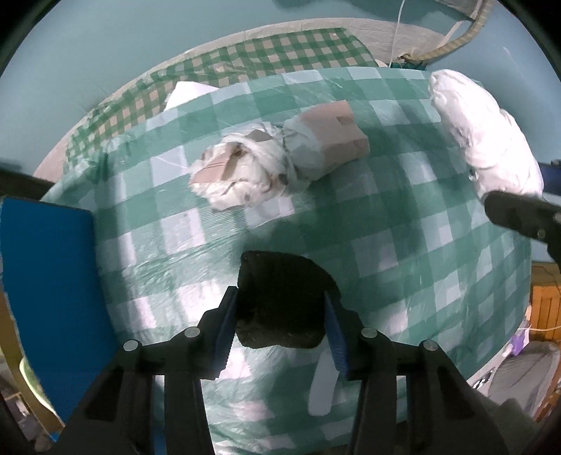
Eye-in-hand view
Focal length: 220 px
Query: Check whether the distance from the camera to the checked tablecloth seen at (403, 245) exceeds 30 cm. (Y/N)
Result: N.
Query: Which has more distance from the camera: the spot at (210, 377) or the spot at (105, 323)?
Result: The spot at (105, 323).
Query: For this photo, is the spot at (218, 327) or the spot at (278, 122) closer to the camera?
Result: The spot at (218, 327).
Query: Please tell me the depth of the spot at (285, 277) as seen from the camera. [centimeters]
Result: 11.1 cm.
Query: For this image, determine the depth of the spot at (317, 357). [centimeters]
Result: 15.4 cm.
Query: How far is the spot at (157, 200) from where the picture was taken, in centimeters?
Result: 15.9 cm.
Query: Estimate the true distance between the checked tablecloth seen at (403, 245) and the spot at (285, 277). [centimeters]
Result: 11.1 cm.
